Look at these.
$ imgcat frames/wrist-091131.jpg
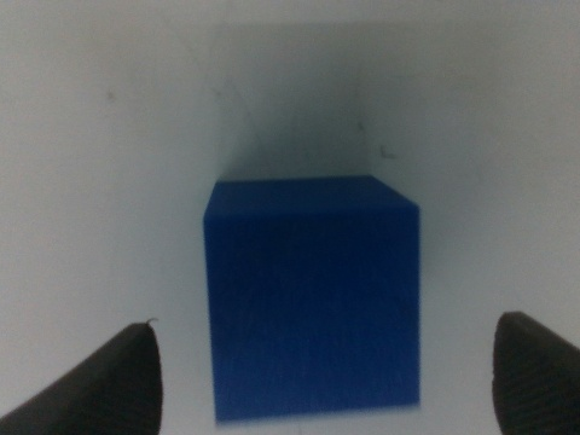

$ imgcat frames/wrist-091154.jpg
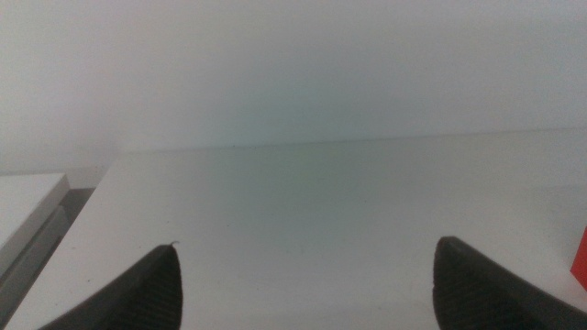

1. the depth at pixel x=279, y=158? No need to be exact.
Its depth is about 60 centimetres.
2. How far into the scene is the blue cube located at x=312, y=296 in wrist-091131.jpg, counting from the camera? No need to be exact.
12 centimetres or so.
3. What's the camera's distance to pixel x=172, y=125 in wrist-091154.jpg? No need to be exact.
About 62 centimetres.
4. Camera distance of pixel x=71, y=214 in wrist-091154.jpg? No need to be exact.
57 centimetres or so.
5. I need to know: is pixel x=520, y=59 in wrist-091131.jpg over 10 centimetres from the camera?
Yes.
